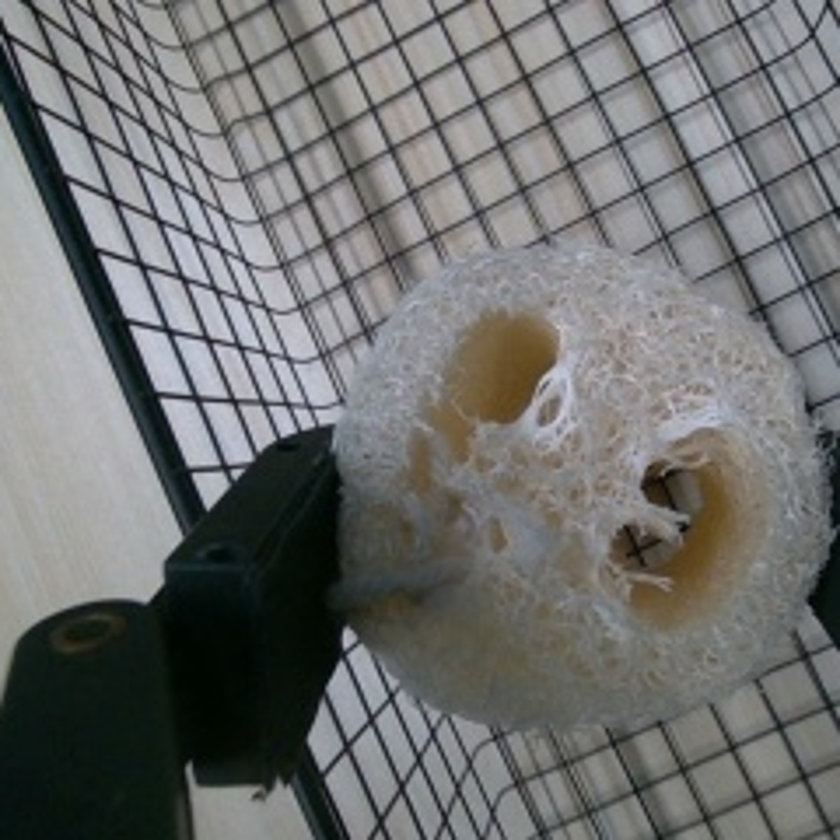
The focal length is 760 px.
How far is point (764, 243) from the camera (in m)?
0.182
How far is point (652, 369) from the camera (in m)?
0.085
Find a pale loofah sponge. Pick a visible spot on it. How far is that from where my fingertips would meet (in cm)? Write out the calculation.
Where the fingertips would meet: at (565, 478), depth ≈ 11.2 cm
Pale loofah sponge: at (565, 397), depth ≈ 8.5 cm
Ahead = object depth − fingertip depth = 8.5 − 11.2 = -2.7 cm
Right of the fingertips ≈ -0.2 cm
Down from the fingertips ≈ -1.1 cm
Distance = √(ahead² + right² + down²) = √((-2.7)² + (-0.2)² + (-1.1)²) = 2.9 cm
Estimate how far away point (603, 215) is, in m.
0.187
